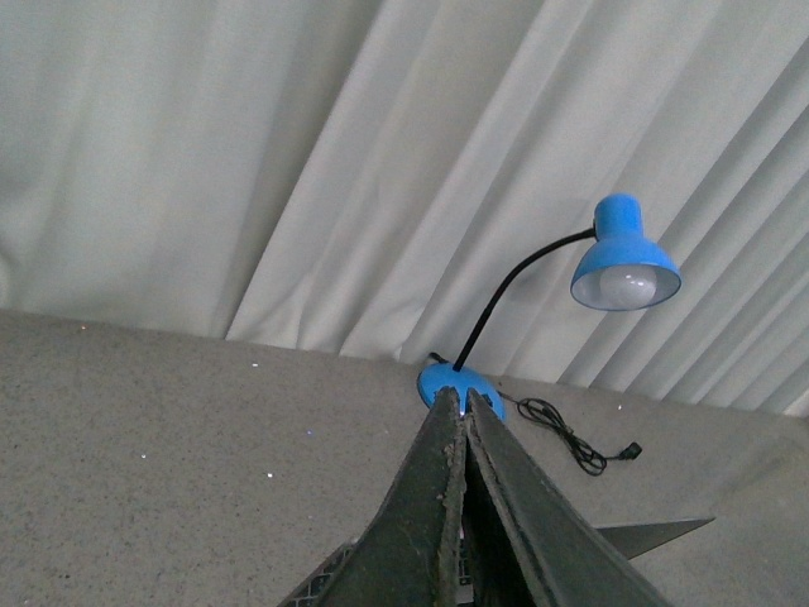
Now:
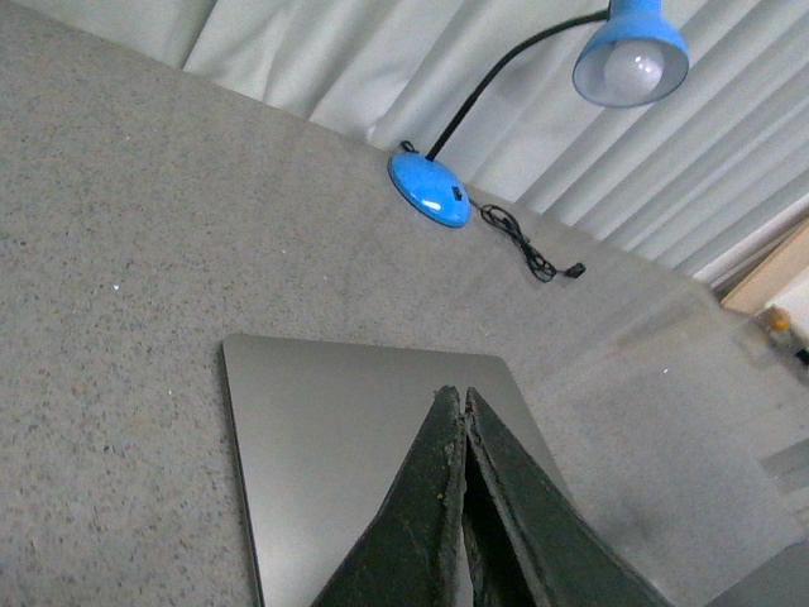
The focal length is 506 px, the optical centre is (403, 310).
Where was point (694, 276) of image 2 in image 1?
[785, 412]
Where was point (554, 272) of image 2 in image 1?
[604, 462]
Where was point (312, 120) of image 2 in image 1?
[342, 354]
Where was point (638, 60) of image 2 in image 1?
[629, 277]
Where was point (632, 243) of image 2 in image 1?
[698, 394]
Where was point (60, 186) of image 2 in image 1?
[107, 502]
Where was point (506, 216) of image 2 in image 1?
[545, 407]
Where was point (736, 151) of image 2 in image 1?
[781, 294]
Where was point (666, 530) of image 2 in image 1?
out of view
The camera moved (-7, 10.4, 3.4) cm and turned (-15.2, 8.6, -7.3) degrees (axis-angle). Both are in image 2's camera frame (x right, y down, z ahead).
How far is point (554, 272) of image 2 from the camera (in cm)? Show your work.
Same point in image 1: (604, 462)
Lens distortion: small
Corrected for the turn = (604, 462) rotated by (15.2, -8.6, 7.3) degrees = (503, 337)
Disparity in y = 337 - 272 = 65 px
Pixels from centre = 337 - 310 = 27 px
Depth = (focal length · move down - pixels from centre · move ahead) / disparity = (506 · 10.4 - 27 · 3.4) / 65 = (5262.4 - 91.8) / 65 = 5170.6 / 65 = 79.5 cm
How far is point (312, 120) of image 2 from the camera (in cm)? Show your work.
Same point in image 1: (342, 354)
Lens distortion: small
Corrected for the turn = (342, 354) rotated by (15.2, -8.6, 7.3) degrees = (265, 204)
Disparity in y = 204 - 120 = 84 px
Pixels from centre = 204 - 310 = -106 px
Depth = (focal length · move down - pixels from centre · move ahead) / disparity = (506 · 10.4 - (-106) · 3.4) / 84 = (5262.4 - (-360.4)) / 84 = 5622.8 / 84 = 66.9 cm
